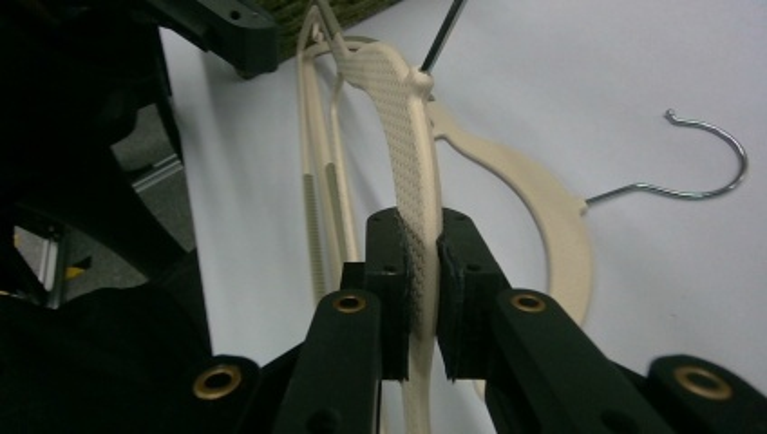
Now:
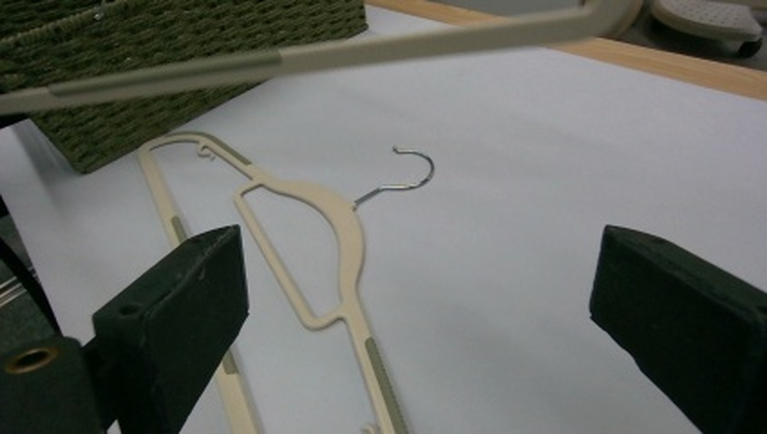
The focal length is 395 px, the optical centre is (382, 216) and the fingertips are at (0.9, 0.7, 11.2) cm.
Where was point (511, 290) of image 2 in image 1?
out of view
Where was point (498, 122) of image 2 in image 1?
out of view
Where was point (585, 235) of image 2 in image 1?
out of view
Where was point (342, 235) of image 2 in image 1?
[556, 249]
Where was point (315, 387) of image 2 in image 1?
out of view
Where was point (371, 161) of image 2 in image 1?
[621, 131]
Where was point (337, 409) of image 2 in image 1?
out of view
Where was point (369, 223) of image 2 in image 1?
[607, 242]
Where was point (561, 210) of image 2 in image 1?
out of view
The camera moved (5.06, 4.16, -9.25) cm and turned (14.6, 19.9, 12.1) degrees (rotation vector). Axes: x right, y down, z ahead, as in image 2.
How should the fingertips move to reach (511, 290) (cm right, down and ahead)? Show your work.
Match in image 1: out of view, so can't triangulate
Depth ≈ 23.4 cm
Right of the camera = (x - centre x) · depth / focal length = (511 - 382) · 23.4 / 395 = 7.6 cm
Down from the camera = (y - centre y) · depth / focal length = (290 - 216) · 23.4 / 395 = 4.4 cm
Offset = (right, down, depth) - fingertips = (7.6, 4.4, 23.4) - (0.9, 0.7, 11.2) = (6.7, 3.7, 12.2) cm
Would the fingertips close on that exact spot? no
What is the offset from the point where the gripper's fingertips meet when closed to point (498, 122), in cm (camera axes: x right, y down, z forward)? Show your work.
Match in image 1: out of view, so can't triangulate
Depth ≈ 34.7 cm
Right of the camera = (x - centre x) · depth / focal length = (498 - 382) · 34.7 / 395 = 10.2 cm
Down from the camera = (y - centre y) · depth / focal length = (122 - 216) · 34.7 / 395 = -8.3 cm
Offset = (right, down, depth) - fingertips = (10.2, -8.3, 34.7) - (0.9, 0.7, 11.2) = (9.3, -9.0, 23.5) cm
Would the fingertips close on that exact spot? no
